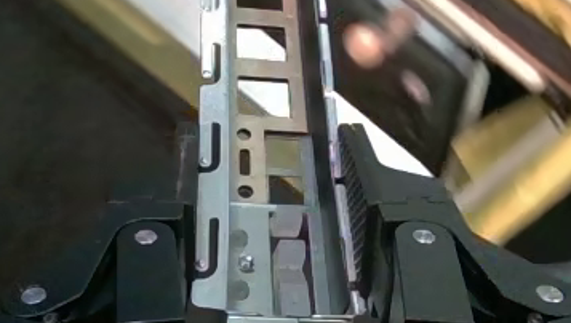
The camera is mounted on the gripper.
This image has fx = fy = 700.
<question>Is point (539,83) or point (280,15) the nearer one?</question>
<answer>point (280,15)</answer>
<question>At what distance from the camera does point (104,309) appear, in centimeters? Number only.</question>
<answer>11.0</answer>
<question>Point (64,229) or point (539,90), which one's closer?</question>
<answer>point (64,229)</answer>
